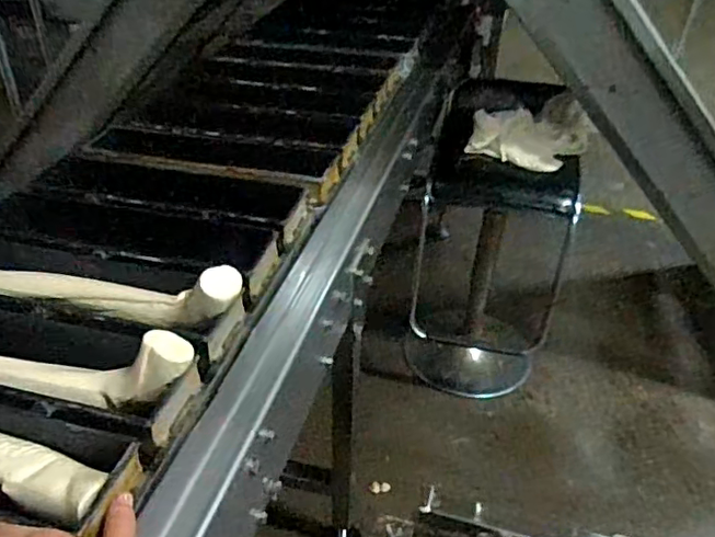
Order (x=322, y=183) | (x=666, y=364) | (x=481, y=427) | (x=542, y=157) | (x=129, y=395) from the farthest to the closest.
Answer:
(x=666, y=364) > (x=481, y=427) > (x=542, y=157) > (x=322, y=183) > (x=129, y=395)

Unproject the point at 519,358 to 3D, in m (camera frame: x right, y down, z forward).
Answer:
(0.501, 0.290, 1.974)

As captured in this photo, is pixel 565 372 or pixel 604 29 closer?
pixel 604 29

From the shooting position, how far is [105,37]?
165.1 centimetres

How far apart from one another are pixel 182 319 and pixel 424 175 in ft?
3.825

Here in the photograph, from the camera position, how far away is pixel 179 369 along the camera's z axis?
556 mm

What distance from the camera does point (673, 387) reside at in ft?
6.485

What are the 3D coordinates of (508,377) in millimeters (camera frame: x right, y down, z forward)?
(471, 351, 1982)

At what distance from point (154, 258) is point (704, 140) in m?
1.236

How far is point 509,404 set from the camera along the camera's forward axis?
6.015 ft

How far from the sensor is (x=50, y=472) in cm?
49.8

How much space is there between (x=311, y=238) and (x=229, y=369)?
277 millimetres

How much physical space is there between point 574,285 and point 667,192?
22.34 inches

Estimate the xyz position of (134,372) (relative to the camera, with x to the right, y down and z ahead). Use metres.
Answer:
(-0.214, 0.099, 0.576)

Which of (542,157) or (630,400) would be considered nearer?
(542,157)

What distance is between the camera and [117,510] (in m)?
0.457

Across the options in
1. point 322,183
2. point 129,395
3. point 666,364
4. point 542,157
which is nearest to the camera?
point 129,395

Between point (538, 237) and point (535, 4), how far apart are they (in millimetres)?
684

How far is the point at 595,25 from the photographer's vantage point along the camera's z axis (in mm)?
1383

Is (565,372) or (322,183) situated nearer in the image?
(322,183)

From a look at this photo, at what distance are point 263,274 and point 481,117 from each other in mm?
1044

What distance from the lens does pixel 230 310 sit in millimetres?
668

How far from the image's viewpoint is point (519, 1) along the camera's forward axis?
1.430 meters
